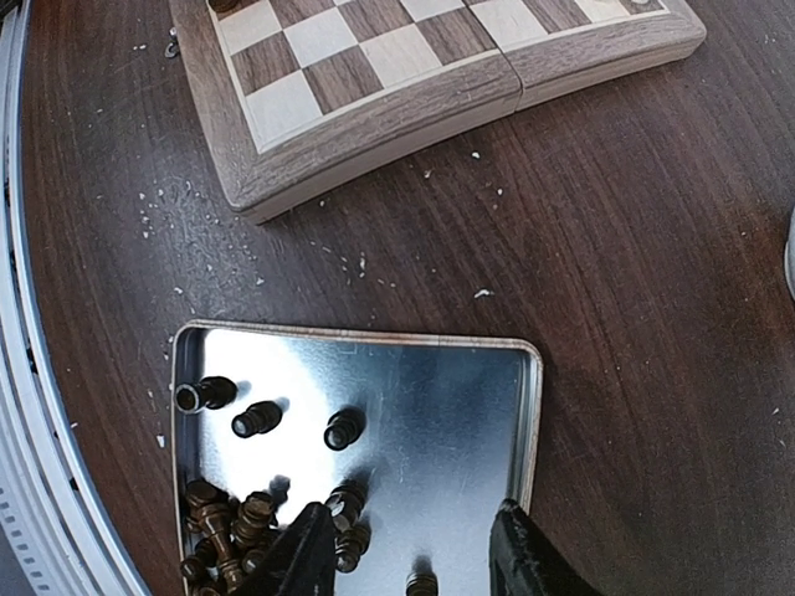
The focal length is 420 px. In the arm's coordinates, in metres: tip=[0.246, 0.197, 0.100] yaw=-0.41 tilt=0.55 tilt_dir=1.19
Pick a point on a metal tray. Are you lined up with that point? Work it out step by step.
Metal tray: pixel (451, 404)
Spot straight below the gripper: (413, 443)
Error right in the picture ≈ 0.017 m
Error up in the picture ≈ 0.017 m
Picture right, in the arm's axes = (cos(yaw), sin(yaw)) = (cos(-0.41), sin(-0.41)) = (0.917, -0.399)
Picture up, in the arm's axes = (-sin(yaw), cos(yaw)) = (0.399, 0.917)
Move = error right * picture right + error up * picture up = 0.017 * (0.917, -0.399) + 0.017 * (0.399, 0.917) = (0.022, 0.009) m
Target = tip + move = (0.246, 0.197) + (0.022, 0.009) = (0.268, 0.206) m
Distance to move = sqrt(0.022^2 + 0.009^2) = 0.024 m
Lined up (within 0.02 m)? 0.024 >= 0.02, so no
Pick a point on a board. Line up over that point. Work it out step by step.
Board: pixel (316, 92)
Spot straight below the gripper: (413, 443)
Error right in the picture ≈ -0.041 m
Error up in the picture ≈ 0.157 m
Picture right, in the arm's axes = (cos(yaw), sin(yaw)) = (cos(-0.41), sin(-0.41)) = (0.917, -0.399)
Picture up, in the arm's axes = (-sin(yaw), cos(yaw)) = (0.399, 0.917)
Move = error right * picture right + error up * picture up = -0.041 * (0.917, -0.399) + 0.157 * (0.399, 0.917) = (0.025, 0.160) m
Target = tip + move = (0.246, 0.197) + (0.025, 0.160) = (0.271, 0.357) m
Distance to move = sqrt(0.025^2 + 0.160^2) = 0.162 m
Lined up already (within 0.02 m)? 0.162 >= 0.02, so no
